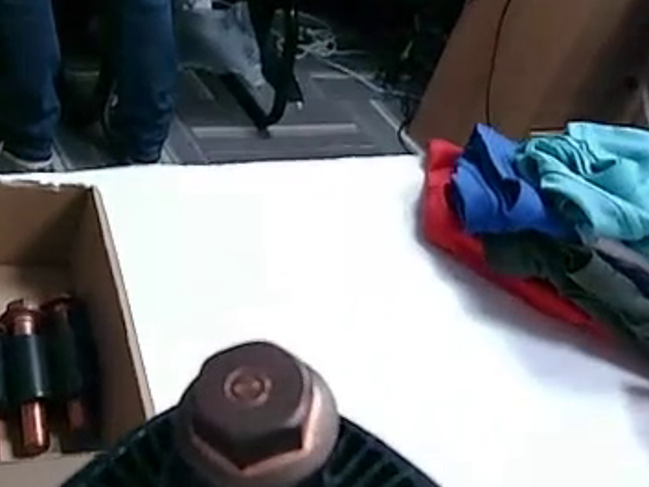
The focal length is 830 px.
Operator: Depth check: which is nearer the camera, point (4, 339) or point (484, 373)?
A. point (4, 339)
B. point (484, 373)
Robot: A.
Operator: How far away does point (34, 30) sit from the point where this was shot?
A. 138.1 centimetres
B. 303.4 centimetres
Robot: A.
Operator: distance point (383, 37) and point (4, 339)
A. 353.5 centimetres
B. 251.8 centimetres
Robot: B.
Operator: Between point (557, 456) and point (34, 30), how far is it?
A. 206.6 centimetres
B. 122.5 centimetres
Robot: B.
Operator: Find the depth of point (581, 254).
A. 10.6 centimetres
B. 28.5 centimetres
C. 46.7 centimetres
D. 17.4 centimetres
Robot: C.
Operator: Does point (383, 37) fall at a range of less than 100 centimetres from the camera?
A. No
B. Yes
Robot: A.
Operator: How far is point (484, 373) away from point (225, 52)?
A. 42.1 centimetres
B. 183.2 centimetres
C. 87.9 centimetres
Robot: B.
